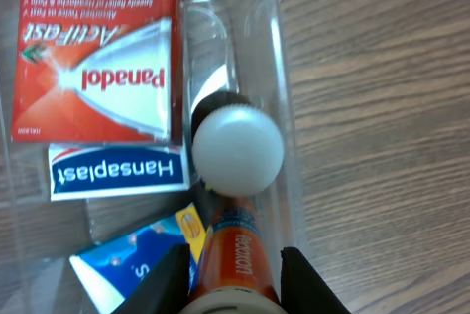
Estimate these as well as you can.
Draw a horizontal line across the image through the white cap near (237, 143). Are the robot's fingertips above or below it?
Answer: Below.
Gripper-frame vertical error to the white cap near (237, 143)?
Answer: Up 0.03 m.
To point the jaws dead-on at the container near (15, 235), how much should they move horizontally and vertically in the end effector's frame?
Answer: Left 0.15 m, down 0.08 m.
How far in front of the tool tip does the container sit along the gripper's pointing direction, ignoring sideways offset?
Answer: 0.10 m.
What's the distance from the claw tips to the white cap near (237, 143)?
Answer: 0.04 m.
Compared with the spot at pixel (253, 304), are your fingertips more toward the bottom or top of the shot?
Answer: Top.
